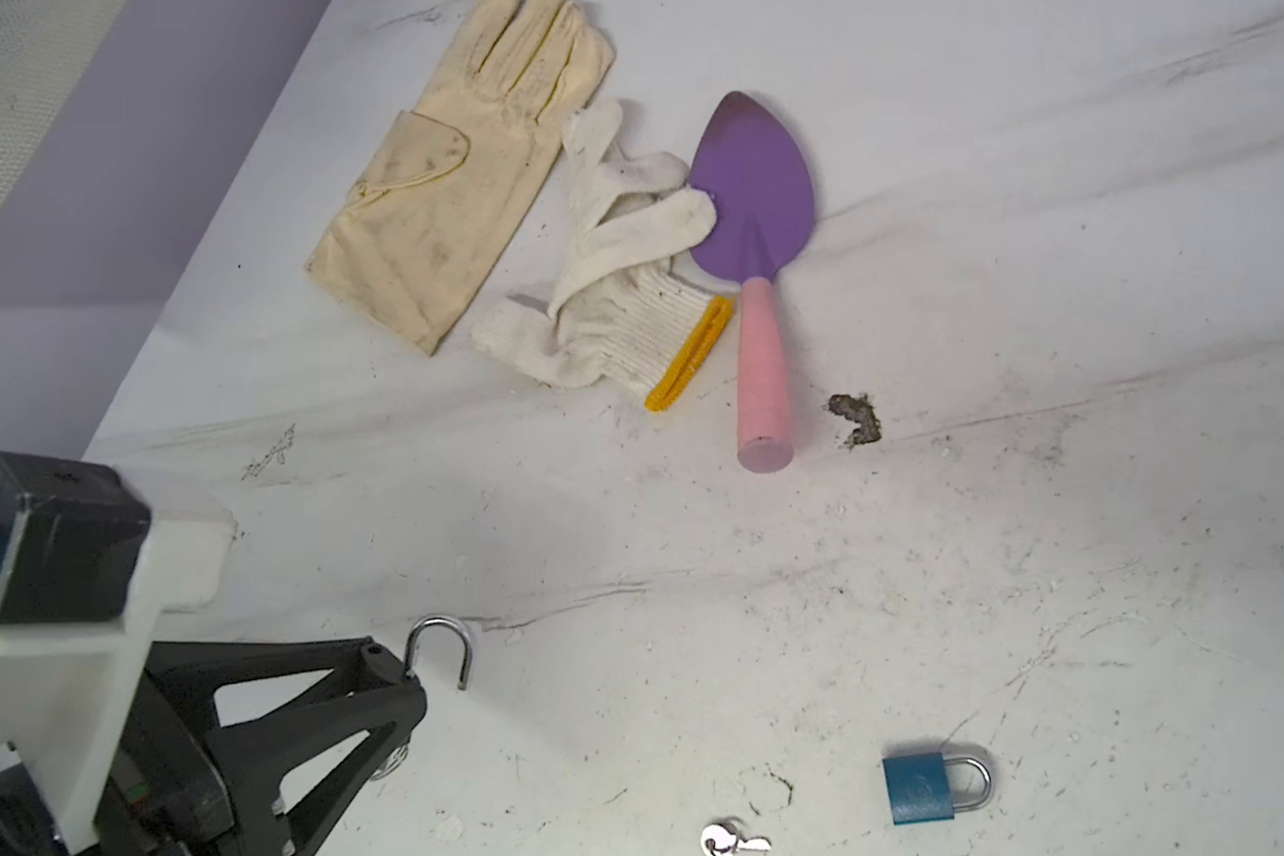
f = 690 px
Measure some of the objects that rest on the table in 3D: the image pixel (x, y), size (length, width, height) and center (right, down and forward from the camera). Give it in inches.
- purple trowel: [757, 179]; [8.4, 2.5, 1.6]; [2.3, -2.8, 14.2] in
- white fabric glove: [617, 311]; [6.2, 4.7, 1.1]; [-0.6, -3.5, 16.0] in

